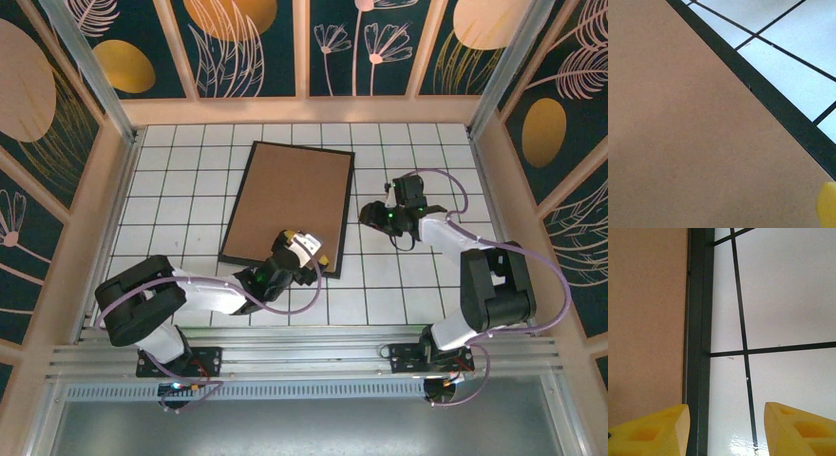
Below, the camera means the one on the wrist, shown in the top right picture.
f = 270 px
Which way is the board at (622, 123) from the fingertips, left or right, and how far? Report lengths in centimeters. Tell me briefly.
Answer:
For the board at (622, 123): 5.7 centimeters to the left.
Report the distance the board at (622, 123) lies ahead of the fingertips along the gripper's heading. Report lengths in centimeters. Tell me briefly.
Answer:
I'd say 12.4 centimeters.
